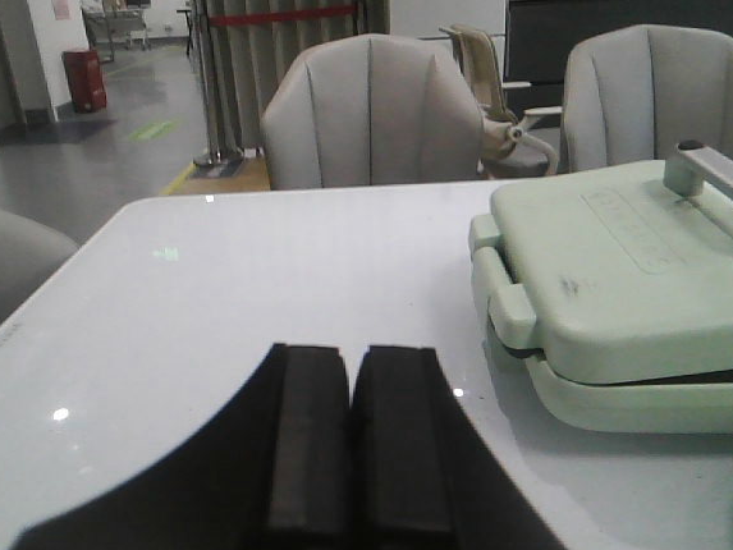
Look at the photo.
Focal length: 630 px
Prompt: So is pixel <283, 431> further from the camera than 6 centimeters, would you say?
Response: Yep.

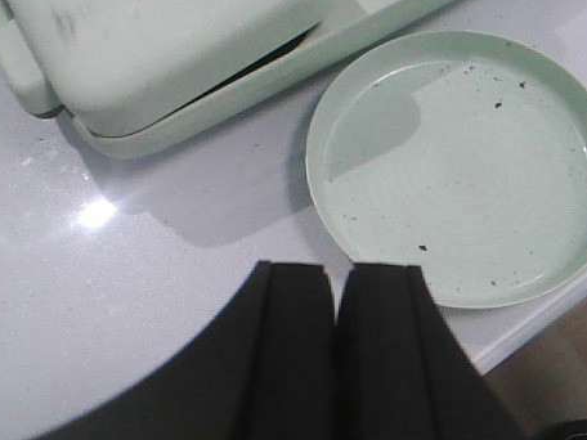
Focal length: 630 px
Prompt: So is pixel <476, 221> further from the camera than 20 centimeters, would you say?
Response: Yep.

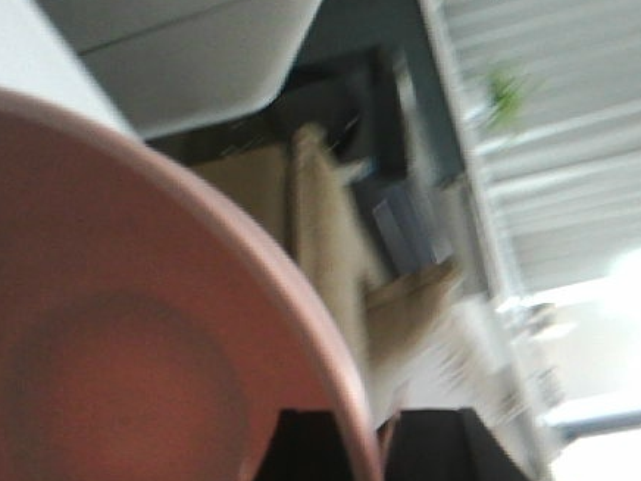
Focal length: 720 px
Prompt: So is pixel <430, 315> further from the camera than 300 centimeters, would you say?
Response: Nope.

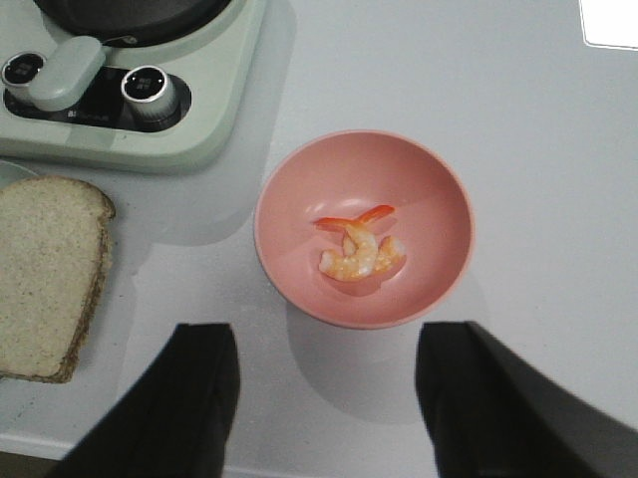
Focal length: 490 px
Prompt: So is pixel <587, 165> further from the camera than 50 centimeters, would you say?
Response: Nope.

